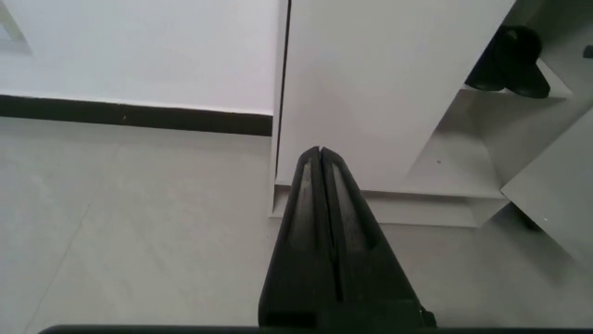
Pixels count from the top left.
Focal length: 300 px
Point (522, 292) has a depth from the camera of 70.0 centimeters.
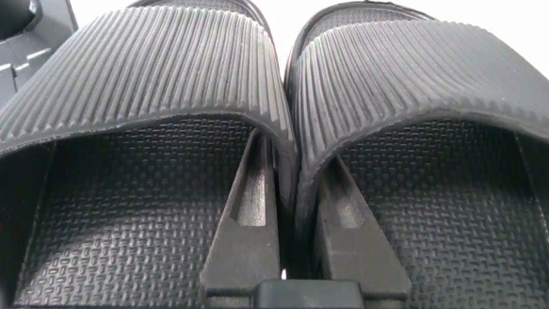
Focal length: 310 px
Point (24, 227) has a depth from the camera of 8.9 centimeters.
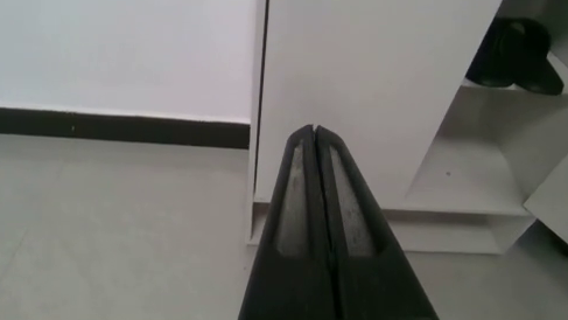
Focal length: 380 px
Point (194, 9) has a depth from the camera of 70.8 centimeters.
